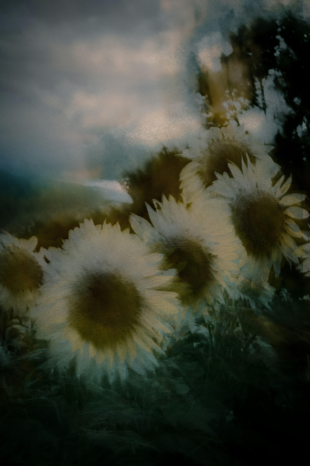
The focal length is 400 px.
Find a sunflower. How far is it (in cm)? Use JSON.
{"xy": [105, 299], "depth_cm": 57.1}
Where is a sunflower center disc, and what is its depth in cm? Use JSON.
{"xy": [104, 309], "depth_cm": 57.4}
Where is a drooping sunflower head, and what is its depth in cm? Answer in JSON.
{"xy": [189, 246], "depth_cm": 59.4}
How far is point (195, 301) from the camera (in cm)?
61.8
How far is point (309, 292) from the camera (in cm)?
68.9
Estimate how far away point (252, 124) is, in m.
0.667
